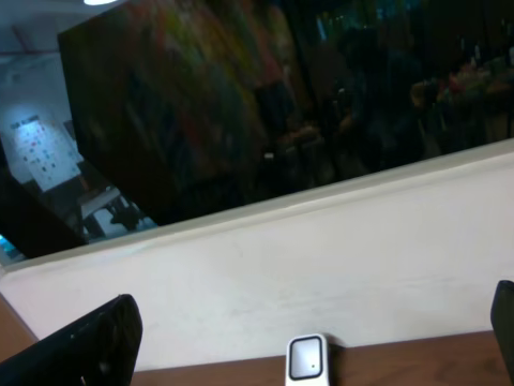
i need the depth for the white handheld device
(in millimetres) The distance between the lens and the white handheld device is 715 millimeters.
